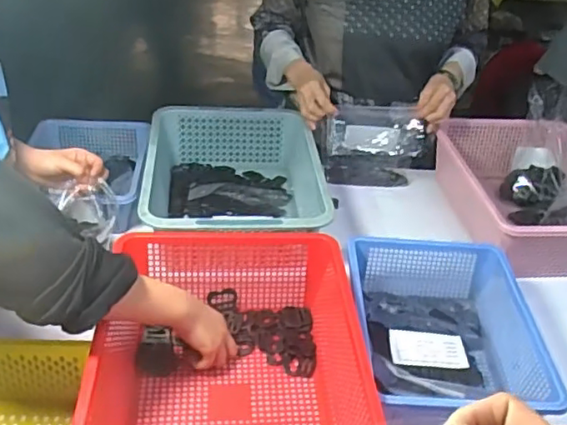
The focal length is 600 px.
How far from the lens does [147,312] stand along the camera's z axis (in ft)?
2.29

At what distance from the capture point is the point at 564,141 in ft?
3.73

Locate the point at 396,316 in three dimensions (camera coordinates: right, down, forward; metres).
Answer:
(0.170, 0.156, 0.892)

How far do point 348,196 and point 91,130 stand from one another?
53.4 centimetres

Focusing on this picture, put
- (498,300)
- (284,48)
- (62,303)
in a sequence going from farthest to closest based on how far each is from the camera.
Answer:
(284,48) → (498,300) → (62,303)

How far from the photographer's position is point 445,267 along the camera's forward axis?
93.6 centimetres

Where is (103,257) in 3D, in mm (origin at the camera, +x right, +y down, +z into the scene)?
(-193, 49, 651)

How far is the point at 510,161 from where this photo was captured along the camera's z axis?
123.1cm

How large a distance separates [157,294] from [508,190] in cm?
79.9

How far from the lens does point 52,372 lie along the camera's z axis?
74.0 centimetres

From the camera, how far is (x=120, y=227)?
41.53 inches

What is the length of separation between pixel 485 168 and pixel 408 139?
0.20 m

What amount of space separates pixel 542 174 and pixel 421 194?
24.1cm

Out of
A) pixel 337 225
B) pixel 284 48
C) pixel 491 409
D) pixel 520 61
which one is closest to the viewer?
pixel 491 409

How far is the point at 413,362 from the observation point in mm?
823

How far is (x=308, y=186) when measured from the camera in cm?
108.6

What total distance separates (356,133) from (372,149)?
0.05 metres

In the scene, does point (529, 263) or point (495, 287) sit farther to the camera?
point (529, 263)

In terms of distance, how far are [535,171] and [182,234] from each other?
2.401 feet

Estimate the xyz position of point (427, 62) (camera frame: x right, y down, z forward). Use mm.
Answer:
(298, -310, 1227)

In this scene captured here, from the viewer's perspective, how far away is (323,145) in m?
1.18

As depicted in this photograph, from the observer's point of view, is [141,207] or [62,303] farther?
[141,207]

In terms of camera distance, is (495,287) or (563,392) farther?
(495,287)
